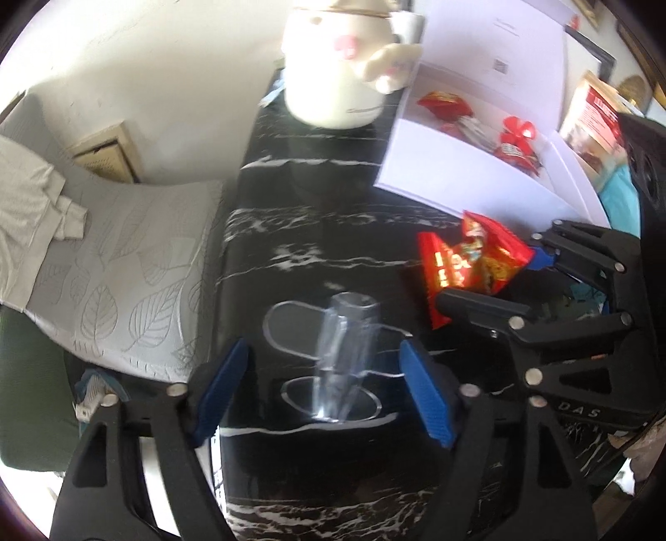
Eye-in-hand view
If I drew a straight line from the surface at (x=273, y=233) to the surface at (x=377, y=385), how long would it be? Answer: 0.108 meters
What's the camera's distance to the surface at (x=325, y=480)? Answer: 0.091 meters
Can you see whether the surface at (x=175, y=220) or the surface at (x=179, y=395) is farther from the camera? Answer: the surface at (x=175, y=220)
What's the distance from my viewpoint to the surface at (x=273, y=233)? Answer: 0.158 meters
What's the distance to the surface at (x=377, y=385) from the camera position? Answer: 0.116 meters
Please tell me the depth of the surface at (x=471, y=253) as seen from the camera. Answer: 0.120 meters
